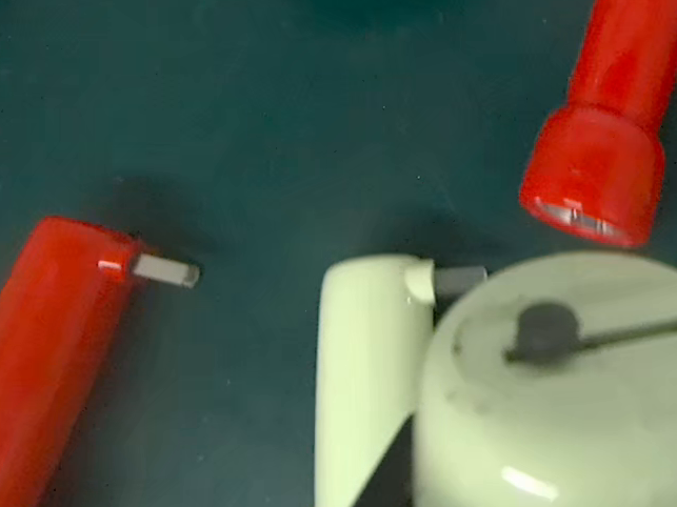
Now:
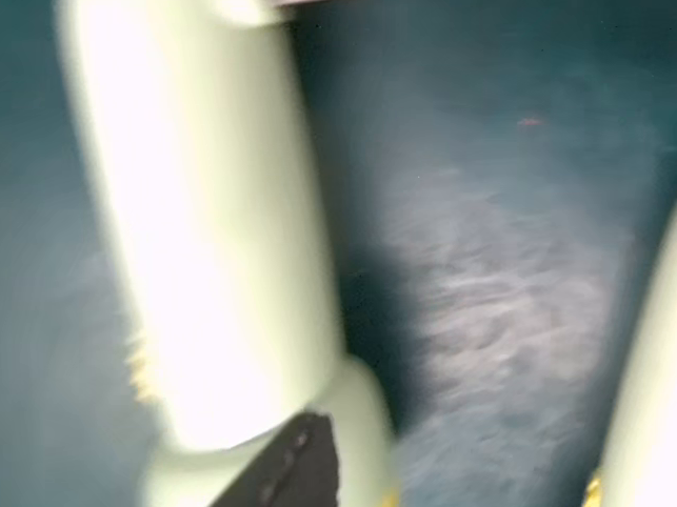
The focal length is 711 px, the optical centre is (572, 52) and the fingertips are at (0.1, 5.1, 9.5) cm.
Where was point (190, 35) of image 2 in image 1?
[388, 303]
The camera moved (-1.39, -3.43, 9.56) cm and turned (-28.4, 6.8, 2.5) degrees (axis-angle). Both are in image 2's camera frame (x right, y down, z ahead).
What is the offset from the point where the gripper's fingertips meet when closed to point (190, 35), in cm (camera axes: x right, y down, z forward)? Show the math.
Match in image 1: (388, 303)
Lens distortion: small
Corrected for the turn = (388, 303) rotated by (28.4, -6.8, -2.5) degrees = (308, -48)
Parallax in x = 308 - 190 = 118 px
Pixels from centre = 308 - 572 = -264 px
Depth = (focal length × move right - pixels from centre × move ahead) / parallax = (711 × (-1.39) - (-264) × 9.56) / 118 = (-988.29 - (-2523.84)) / 118 = 1535.55 / 118 = 13.0 cm
Right of the camera = (x - centre x) × depth / focal length = (190 - 572) × 13.0 / 711 = -7.0 cm
Down from the camera = (y - centre y) × depth / focal length = (35 - 52) × 13.0 / 711 = -0.3 cm
From the fingertips = (right, down, depth) - fingertips = (-7.0, -0.3, 13.0) - (0.1, 5.1, 9.5) = (-7.1, -5.4, 3.5) cm
Would closing now pinch that exact spot? no
